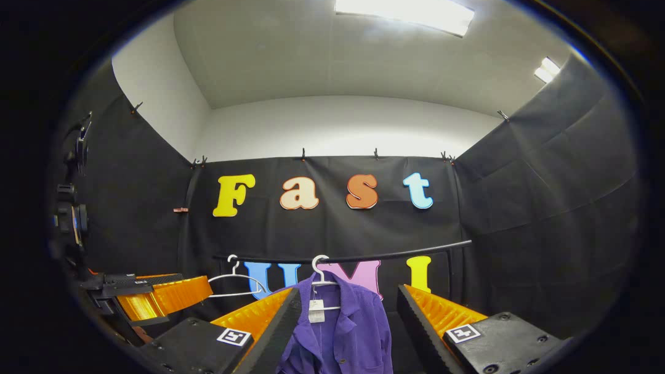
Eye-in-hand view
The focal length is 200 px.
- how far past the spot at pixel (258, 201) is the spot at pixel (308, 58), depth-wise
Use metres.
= 0.502
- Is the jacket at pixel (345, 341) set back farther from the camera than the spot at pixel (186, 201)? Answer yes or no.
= No
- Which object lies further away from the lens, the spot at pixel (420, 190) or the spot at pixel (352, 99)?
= spot at pixel (352, 99)
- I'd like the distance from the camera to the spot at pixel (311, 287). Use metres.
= 0.502
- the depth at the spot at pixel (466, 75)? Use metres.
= 1.560
